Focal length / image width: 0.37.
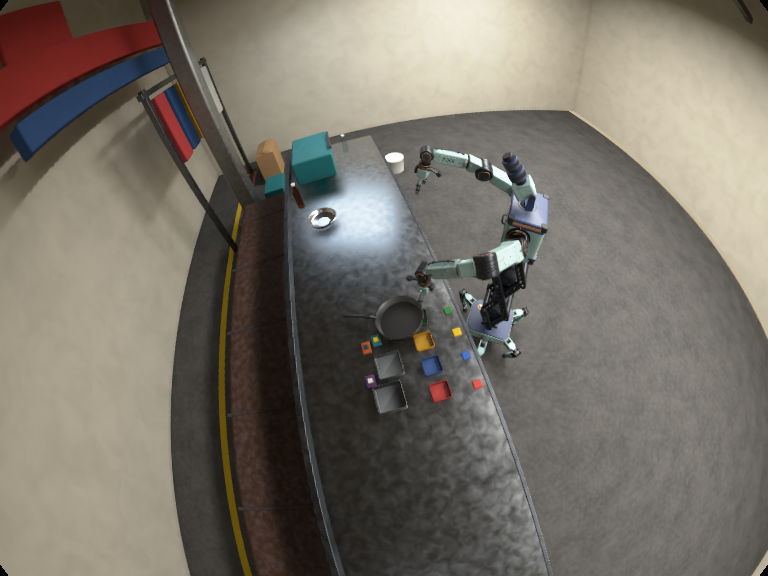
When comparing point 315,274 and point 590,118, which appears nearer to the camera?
point 315,274

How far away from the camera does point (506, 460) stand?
1153 mm

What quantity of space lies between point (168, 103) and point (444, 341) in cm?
345.1

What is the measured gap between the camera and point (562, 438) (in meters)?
1.84

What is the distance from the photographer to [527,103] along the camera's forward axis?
5.13 metres

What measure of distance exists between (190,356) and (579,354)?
4.12 m

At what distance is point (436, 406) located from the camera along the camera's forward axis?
137.0cm

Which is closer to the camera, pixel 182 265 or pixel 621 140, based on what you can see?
pixel 182 265

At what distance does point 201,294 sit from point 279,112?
3.58m

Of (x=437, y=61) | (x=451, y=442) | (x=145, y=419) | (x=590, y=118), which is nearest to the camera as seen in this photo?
(x=451, y=442)

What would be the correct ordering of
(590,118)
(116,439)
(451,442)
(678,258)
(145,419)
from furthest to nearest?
(590,118) → (678,258) → (145,419) → (116,439) → (451,442)

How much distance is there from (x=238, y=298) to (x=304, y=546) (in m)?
2.05

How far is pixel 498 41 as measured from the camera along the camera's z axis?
151.75 inches

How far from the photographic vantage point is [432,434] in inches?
50.80

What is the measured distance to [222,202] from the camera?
4.34 metres

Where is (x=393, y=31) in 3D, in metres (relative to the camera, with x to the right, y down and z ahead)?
(0.166, -4.484, 3.564)

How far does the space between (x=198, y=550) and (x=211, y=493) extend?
0.71 meters

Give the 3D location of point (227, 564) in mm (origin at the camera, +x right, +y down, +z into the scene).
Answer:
(-1424, 2516, 1423)

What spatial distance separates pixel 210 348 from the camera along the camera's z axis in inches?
107.64

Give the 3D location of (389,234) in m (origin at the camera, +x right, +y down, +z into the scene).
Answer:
(0.041, -0.395, 2.080)

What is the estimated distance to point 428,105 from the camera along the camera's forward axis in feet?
16.23

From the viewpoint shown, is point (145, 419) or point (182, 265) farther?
point (182, 265)

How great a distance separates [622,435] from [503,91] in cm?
648.3
